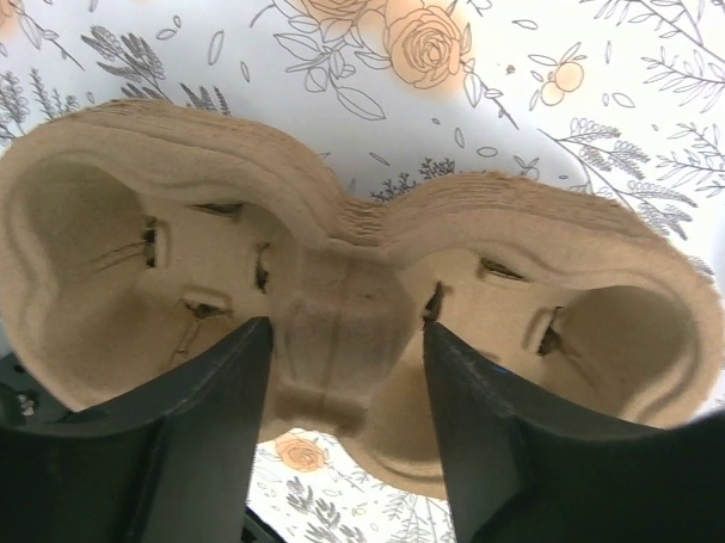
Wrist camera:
**what's the real distance the point at x=505, y=393 to the point at x=112, y=153
[centimeters]**
11.2 cm.

**Depth reading at the point at x=348, y=355? [centimeters]**
13.6 cm.

**Between the point at x=529, y=427 and the point at x=112, y=153, which is further from where the shot was taken?**
The point at x=112, y=153.

**need distance the point at x=123, y=141 to the point at x=650, y=398
[centimeters]**
16.1 cm.

**The point at x=491, y=294 vs the point at x=123, y=141: is the first one nearer the camera? Yes or no?**
No.

**depth check: the point at x=650, y=398 vs the point at x=505, y=393, which is farther**
The point at x=650, y=398.

